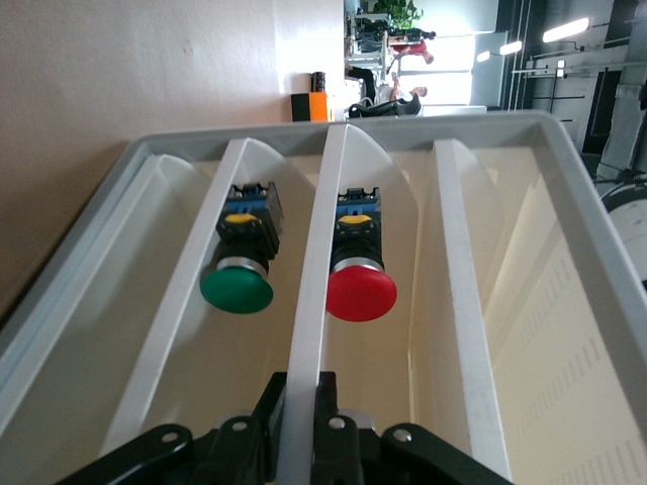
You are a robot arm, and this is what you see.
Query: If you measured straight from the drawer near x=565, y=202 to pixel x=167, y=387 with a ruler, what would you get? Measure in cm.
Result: 21.6 cm
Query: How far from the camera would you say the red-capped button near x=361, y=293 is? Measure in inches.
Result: 7.4 in
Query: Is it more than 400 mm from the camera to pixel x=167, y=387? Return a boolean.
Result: false
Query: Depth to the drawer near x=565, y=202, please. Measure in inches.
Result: 8.1 in
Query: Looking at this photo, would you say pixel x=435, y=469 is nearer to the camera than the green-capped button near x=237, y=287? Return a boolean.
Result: true
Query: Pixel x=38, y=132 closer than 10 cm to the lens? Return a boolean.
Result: false
